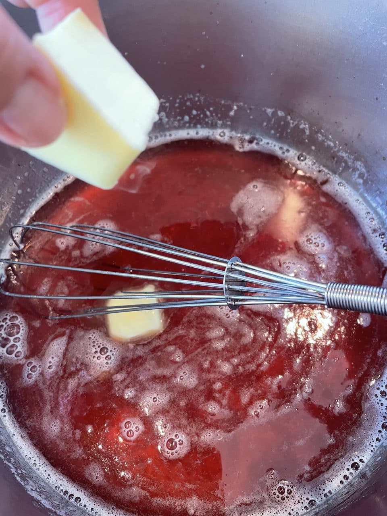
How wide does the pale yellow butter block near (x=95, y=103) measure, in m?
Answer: Probably around 0.037m.
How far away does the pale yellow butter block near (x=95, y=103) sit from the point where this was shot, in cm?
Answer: The camera is 17.1cm from the pale yellow butter block near (x=95, y=103).
